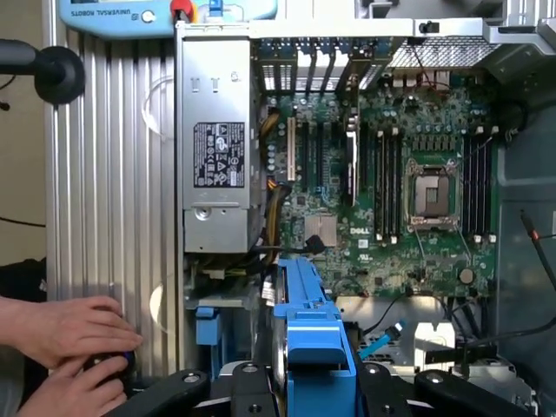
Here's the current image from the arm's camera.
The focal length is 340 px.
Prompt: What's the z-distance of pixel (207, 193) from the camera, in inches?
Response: Approximately 13.4 inches

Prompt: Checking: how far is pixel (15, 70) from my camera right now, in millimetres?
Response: Approximately 441 millimetres

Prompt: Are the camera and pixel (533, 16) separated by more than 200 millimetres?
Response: Yes

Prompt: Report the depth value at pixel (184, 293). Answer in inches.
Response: Approximately 13.7 inches

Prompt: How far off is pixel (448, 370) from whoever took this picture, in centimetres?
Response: Approximately 40.8 centimetres

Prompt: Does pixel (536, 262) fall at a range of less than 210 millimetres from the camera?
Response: No

